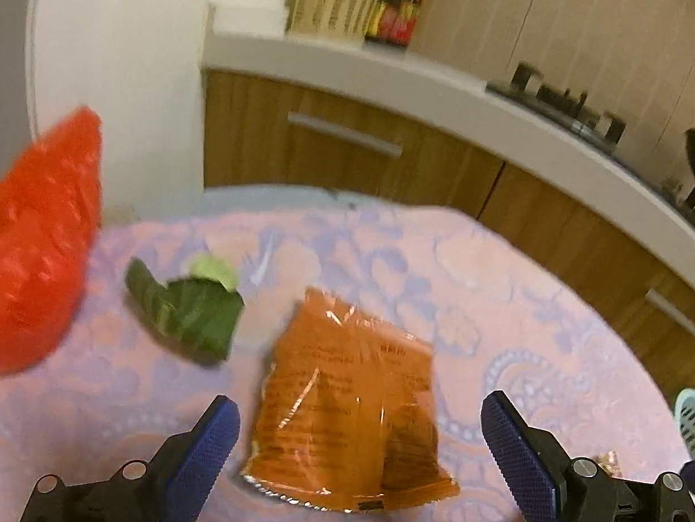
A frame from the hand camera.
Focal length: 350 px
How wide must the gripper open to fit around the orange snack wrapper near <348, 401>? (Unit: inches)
3.0 in
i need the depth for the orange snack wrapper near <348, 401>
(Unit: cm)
13.7 cm
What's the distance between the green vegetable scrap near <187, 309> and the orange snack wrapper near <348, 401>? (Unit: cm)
7.9 cm
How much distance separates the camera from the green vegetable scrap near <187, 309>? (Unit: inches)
5.3 in
